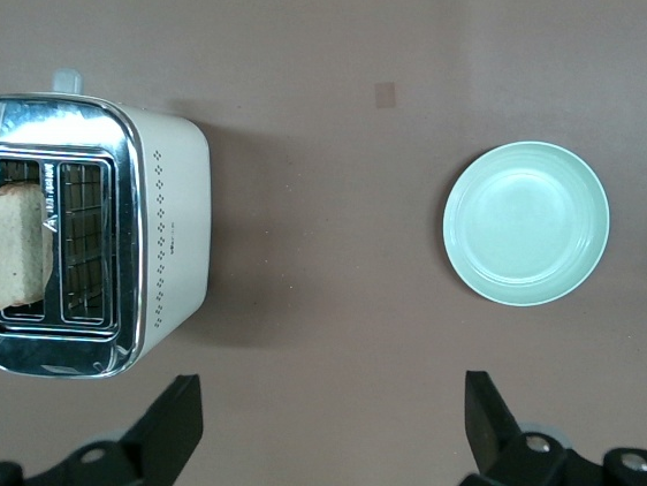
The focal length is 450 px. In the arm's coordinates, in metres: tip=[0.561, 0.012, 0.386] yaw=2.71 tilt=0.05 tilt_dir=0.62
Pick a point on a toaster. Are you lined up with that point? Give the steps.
Toaster: at (166, 245)
Going straight down, the gripper lands at: (363, 223)
Gap right in the image ~ -0.183 m
Gap up in the image ~ 0.003 m
Image right, in the arm's axes = (cos(yaw), sin(yaw)) = (cos(2.71), sin(2.71)) = (-0.908, 0.418)
Image up, in the arm's axes = (-sin(yaw), cos(yaw)) = (-0.418, -0.908)
Move = gap right * image right + gap up * image up = -0.183 * (-0.908, 0.418) + 0.003 * (-0.418, -0.908) = (0.165, -0.079) m
Target = tip + move = (0.561, 0.012) + (0.165, -0.079) = (0.726, -0.067) m
Length of the move = sqrt(0.165**2 + (-0.079)**2) = 0.183 m
Lined up (within 0.02 m)? 0.183 >= 0.02, so no
